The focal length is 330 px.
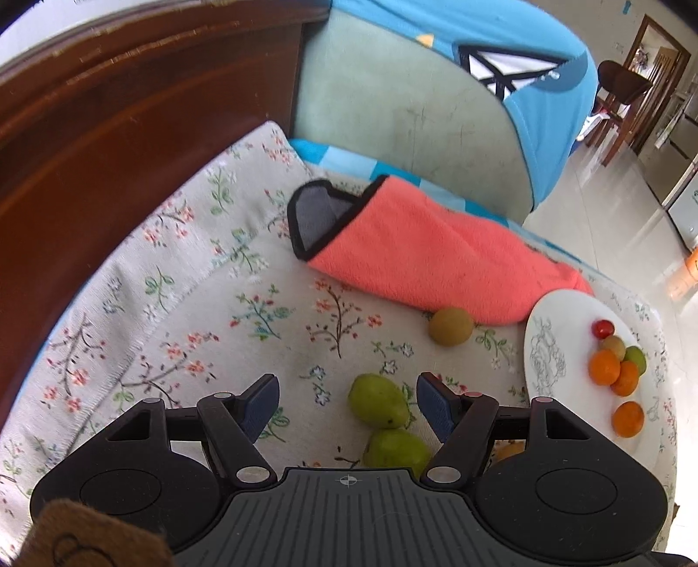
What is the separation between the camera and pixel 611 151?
1527mm

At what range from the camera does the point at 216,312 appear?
205 millimetres

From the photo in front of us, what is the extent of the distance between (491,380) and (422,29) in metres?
0.322

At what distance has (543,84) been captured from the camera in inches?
8.58

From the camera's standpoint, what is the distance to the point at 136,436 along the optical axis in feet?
0.242

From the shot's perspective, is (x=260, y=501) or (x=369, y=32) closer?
(x=260, y=501)

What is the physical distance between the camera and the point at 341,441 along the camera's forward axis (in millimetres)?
172

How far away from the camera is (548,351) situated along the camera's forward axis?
224 millimetres

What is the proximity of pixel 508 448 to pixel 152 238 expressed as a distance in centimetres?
26.3

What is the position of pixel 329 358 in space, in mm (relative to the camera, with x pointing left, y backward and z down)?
(13, -200, 35)

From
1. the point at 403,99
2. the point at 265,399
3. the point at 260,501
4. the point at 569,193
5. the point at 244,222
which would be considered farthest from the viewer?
the point at 569,193

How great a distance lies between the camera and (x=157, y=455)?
0.062 meters

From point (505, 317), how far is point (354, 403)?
144 millimetres

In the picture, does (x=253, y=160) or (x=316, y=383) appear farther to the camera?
(x=253, y=160)

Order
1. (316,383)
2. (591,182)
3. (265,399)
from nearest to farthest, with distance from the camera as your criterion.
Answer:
(265,399), (316,383), (591,182)

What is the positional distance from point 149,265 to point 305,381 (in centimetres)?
13.0

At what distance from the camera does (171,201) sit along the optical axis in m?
0.204

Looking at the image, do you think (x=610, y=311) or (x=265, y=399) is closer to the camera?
(x=265, y=399)

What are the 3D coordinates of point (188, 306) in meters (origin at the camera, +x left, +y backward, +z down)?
(0.110, -0.204, 0.003)

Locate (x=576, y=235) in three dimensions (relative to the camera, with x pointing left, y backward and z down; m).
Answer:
(-0.821, -0.961, -0.243)

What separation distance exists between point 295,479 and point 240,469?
0.013 metres

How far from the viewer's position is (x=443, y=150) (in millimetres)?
324

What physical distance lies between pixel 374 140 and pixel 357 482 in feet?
1.204
